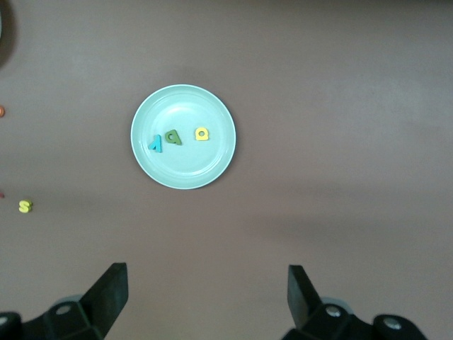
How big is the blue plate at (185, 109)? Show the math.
Actual size ≈ 20.0 cm
Opposite edges: (183, 84), (183, 188)
Size in pixels = 188 - 84 = 104 px
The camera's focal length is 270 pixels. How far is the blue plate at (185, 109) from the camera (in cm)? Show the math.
Distance = focal length · actual size / size in pixels = 270 · 20.0 / 104 = 51.9 cm
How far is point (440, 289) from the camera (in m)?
0.623
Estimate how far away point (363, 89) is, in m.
0.535
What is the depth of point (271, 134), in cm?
54.8
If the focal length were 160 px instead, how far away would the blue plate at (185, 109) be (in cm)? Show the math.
Distance = focal length · actual size / size in pixels = 160 · 20.0 / 104 = 30.8 cm
